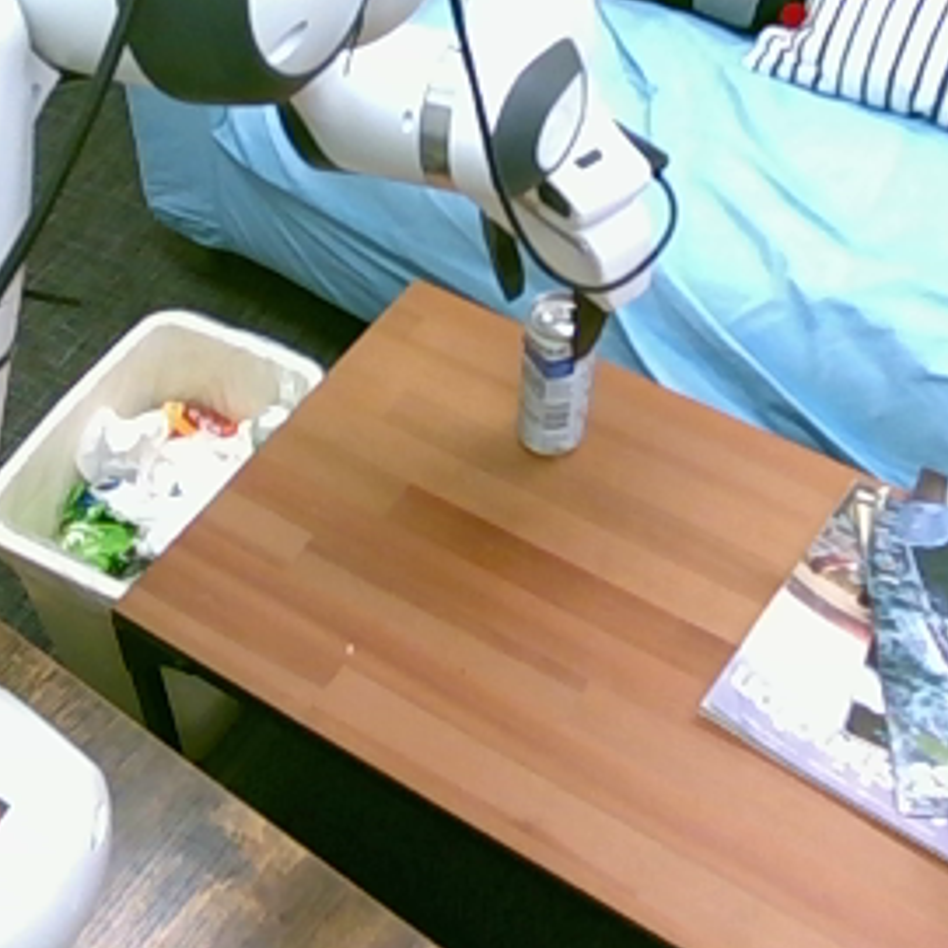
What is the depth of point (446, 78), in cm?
80.9
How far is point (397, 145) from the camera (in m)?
0.830
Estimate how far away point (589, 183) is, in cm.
90.6
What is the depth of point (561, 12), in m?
0.838
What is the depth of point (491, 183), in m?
0.822
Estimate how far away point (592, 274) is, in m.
0.954
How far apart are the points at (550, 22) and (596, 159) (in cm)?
11.5
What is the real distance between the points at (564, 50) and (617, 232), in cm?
14.4
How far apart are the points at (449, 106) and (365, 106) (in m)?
0.054
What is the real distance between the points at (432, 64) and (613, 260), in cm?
19.9
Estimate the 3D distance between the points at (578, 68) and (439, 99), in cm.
9.1
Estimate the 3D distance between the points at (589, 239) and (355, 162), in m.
0.171
